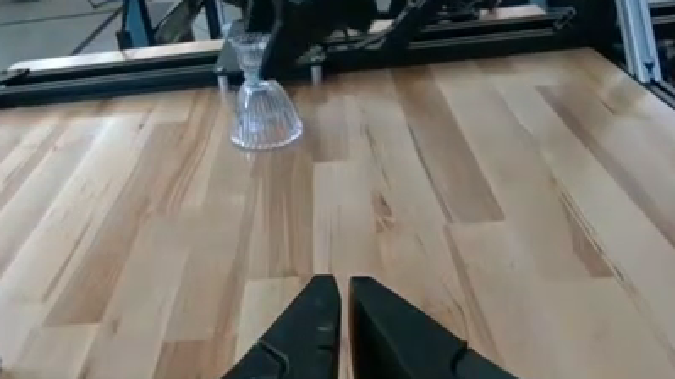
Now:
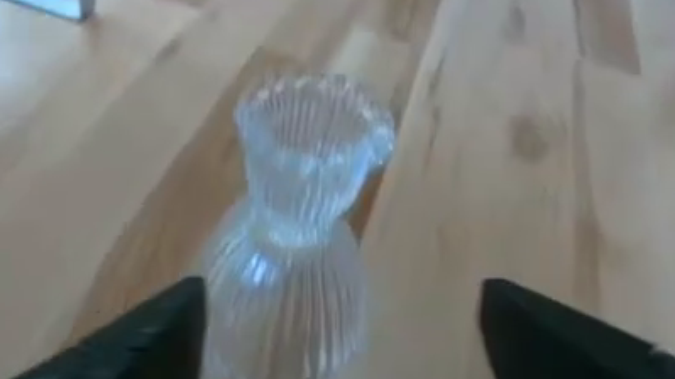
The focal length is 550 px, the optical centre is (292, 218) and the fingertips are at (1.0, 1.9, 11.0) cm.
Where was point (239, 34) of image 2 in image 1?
[143, 336]
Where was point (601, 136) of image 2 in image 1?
[493, 298]
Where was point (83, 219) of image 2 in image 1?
out of view
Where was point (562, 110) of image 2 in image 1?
[450, 286]
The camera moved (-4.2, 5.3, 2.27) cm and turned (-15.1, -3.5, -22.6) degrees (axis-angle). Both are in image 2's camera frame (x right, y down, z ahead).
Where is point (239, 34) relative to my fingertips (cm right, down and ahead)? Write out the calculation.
In image 1: (143, 336)
Lens distortion: small
With the camera's turn undone = (143, 336) rotated by (15.1, 3.5, 22.6) degrees = (174, 134)
Parallax in y = 134 - 34 = 100 px
Pixels from centre = 134 - 218 = -84 px
Depth = (focal length * move down - pixels from centre * move ahead) / parallax = (550 * 5.3 - (-84) * 2.27) / 100 = (2915 - (-190.68)) / 100 = 3105.68 / 100 = 31.1 cm
Right of the camera = (x - centre x) * depth / focal length = (239 - 292) * 31.1 / 550 = -3.0 cm
Down from the camera = (y - centre y) * depth / focal length = (34 - 218) * 31.1 / 550 = -10.4 cm
Offset = (right, down, depth) - fingertips = (-3.0, -10.4, 31.1) - (1.0, 1.9, 11.0) = (-4.0, -12.3, 20.1) cm
Between the fingers? no
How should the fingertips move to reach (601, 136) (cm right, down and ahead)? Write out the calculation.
In image 1: (493, 298)
Lens distortion: small
With the camera's turn undone = (493, 298) rotated by (15.1, 3.5, 22.6) degrees = (508, 234)
Parallax in y = 234 - 136 = 98 px
Pixels from centre = 234 - 218 = 16 px
Depth = (focal length * move down - pixels from centre * move ahead) / parallax = (550 * 5.3 - 16 * 2.27) / 98 = (2915 - 36.32) / 98 = 2878.68 / 98 = 29.4 cm
Right of the camera: about 16.7 cm
Down from the camera: about -4.5 cm
Offset = (right, down, depth) - fingertips = (16.7, -4.5, 29.4) - (1.0, 1.9, 11.0) = (15.7, -6.4, 18.4) cm
Between the fingers? no
